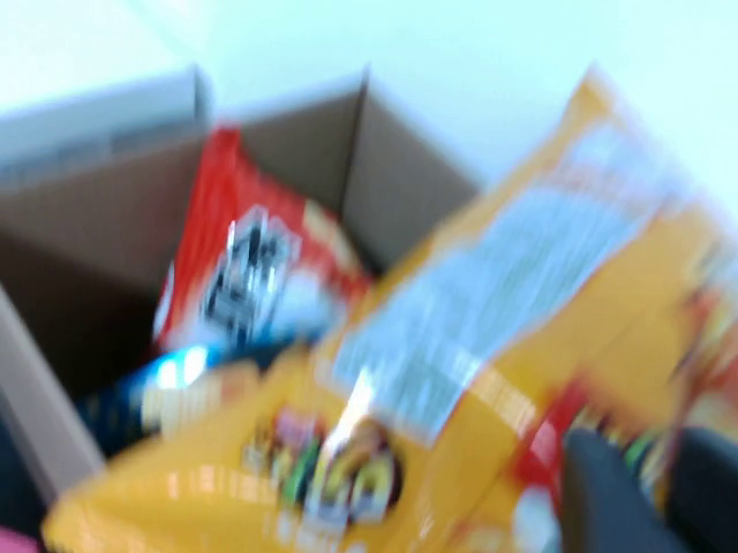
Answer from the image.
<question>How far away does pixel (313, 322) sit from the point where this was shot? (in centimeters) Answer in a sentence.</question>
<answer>In this image, the depth of pixel (313, 322) is roughly 33.3 cm.</answer>
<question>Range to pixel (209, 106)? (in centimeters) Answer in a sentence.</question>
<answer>The z-distance from the camera to pixel (209, 106) is 62.8 cm.</answer>
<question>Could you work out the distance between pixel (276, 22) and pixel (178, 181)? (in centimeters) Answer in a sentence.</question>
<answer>Pixel (276, 22) and pixel (178, 181) are 20.4 cm apart.</answer>
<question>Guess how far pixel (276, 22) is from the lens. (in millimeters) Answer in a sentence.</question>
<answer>Relative to the camera, pixel (276, 22) sits at a depth of 520 mm.</answer>
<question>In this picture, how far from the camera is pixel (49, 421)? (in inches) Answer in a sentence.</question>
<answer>The depth of pixel (49, 421) is 10.0 in.</answer>
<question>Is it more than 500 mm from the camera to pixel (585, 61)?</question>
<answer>Nope</answer>
